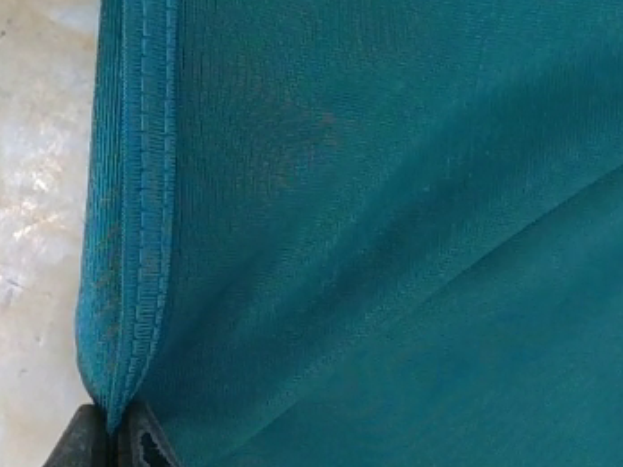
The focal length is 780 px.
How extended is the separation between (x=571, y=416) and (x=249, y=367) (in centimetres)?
7.5

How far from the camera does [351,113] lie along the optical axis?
0.162 metres

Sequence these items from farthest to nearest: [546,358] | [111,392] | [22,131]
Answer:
[546,358], [22,131], [111,392]

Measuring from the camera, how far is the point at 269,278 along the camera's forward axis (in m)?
0.162

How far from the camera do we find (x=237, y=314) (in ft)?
0.529

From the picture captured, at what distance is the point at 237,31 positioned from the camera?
0.506ft

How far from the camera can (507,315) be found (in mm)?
177

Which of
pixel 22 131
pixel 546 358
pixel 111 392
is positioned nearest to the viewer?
pixel 111 392

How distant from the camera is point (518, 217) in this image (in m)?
0.169

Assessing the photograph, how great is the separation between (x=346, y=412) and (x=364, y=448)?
11mm

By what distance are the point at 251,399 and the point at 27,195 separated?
6.6cm

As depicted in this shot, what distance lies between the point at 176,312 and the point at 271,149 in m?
0.038

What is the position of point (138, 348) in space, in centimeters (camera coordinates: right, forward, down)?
(-3.2, 14.2, 2.1)

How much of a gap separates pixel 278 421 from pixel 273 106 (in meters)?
0.068

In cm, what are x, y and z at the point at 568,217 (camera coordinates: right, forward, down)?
(5.0, 17.2, -0.3)

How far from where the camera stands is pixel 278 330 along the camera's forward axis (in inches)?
6.47

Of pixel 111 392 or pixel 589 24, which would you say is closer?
pixel 111 392

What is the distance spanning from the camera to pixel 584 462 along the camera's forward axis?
19.1 cm

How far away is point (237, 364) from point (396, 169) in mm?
51

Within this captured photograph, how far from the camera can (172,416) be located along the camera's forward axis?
16.2 centimetres

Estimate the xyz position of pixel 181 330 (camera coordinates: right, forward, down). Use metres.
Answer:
(-0.027, 0.158, 0.020)

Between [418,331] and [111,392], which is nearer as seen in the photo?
[111,392]

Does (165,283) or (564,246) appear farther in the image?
(564,246)
